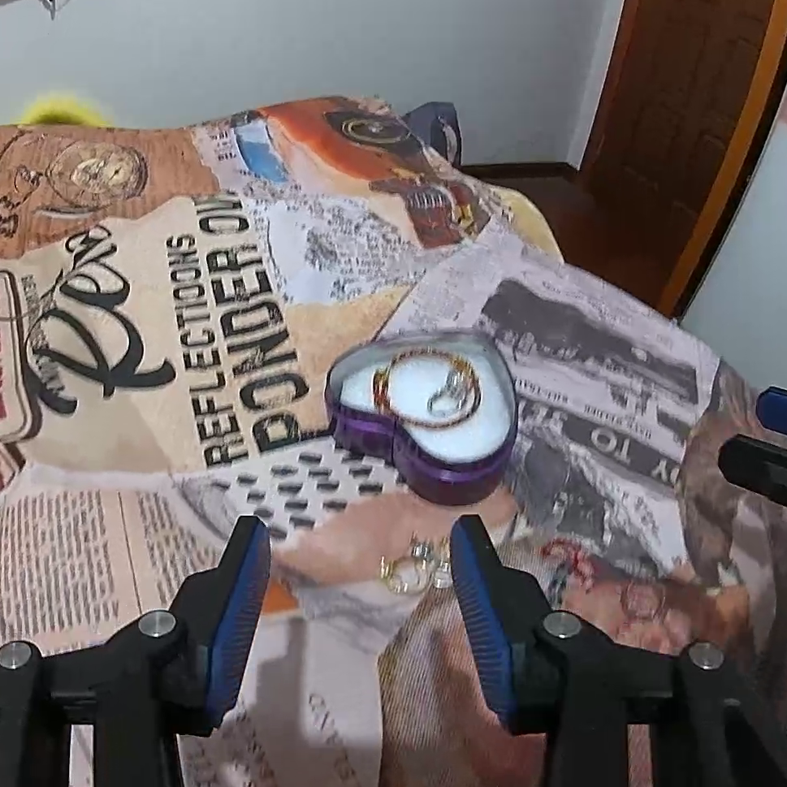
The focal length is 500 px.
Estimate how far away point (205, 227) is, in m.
0.375
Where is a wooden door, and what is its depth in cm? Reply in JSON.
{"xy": [685, 84], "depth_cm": 128.9}
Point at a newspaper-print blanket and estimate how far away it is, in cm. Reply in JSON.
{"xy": [101, 530], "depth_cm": 18.8}
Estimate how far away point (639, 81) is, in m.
1.473
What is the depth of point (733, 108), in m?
1.150
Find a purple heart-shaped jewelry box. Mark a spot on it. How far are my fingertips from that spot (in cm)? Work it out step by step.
Where the fingertips would meet: pixel (361, 534), depth ≈ 13.1 cm
Purple heart-shaped jewelry box: pixel (426, 416), depth ≈ 25.3 cm
Forward = object depth - fingertip depth = 25.3 - 13.1 = 12.2 cm
Right of the fingertips ≈ 3.3 cm
Down from the fingertips ≈ -2.9 cm
Straight-line distance = √(forward² + right² + down²) = √(12.2² + 3.3² + (-2.9)²) = 13.0 cm
